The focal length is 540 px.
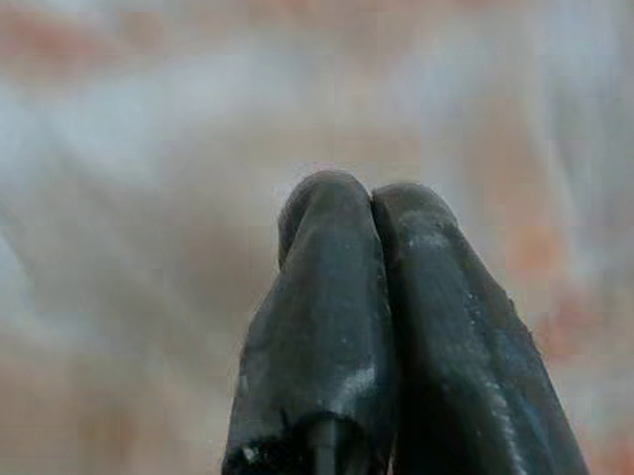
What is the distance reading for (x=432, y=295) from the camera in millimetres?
62

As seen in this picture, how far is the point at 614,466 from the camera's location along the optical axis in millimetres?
275

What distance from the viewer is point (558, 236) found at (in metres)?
0.185

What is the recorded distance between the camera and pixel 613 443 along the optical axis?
0.858 feet

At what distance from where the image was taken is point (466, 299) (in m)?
0.061

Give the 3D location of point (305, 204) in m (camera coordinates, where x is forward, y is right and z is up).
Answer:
(0.088, -0.002, 0.006)

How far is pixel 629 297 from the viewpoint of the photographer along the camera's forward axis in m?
0.206

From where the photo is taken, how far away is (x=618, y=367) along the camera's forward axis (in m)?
0.229

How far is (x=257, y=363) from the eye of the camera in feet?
0.197

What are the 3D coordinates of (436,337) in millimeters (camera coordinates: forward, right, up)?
(58, 13, -11)

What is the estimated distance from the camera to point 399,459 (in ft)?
0.206
